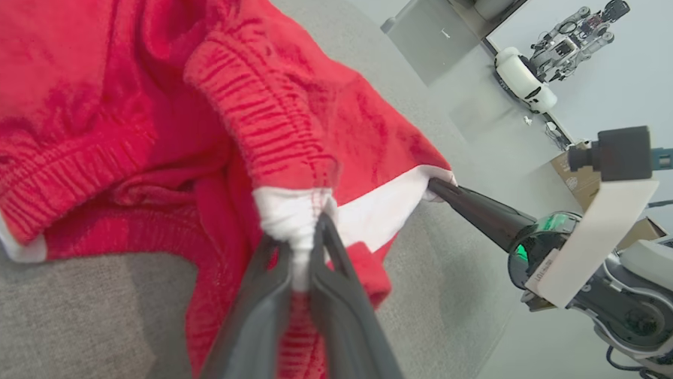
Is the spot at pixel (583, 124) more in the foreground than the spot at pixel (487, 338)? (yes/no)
No
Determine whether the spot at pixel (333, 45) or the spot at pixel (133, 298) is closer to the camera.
The spot at pixel (133, 298)
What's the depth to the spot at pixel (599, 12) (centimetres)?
361 centimeters
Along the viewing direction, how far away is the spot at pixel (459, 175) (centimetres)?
43 centimeters
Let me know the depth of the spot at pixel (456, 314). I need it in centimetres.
29 centimeters
